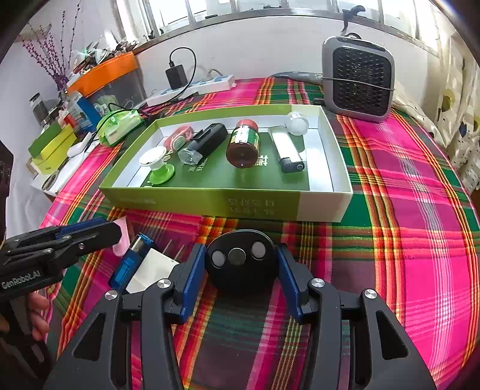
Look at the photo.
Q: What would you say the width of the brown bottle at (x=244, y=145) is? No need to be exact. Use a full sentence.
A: The brown bottle at (x=244, y=145) has a width of 1 inch.
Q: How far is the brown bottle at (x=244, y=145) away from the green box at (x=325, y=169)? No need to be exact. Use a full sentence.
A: The 3D distance between the brown bottle at (x=244, y=145) and the green box at (x=325, y=169) comes to 3 inches.
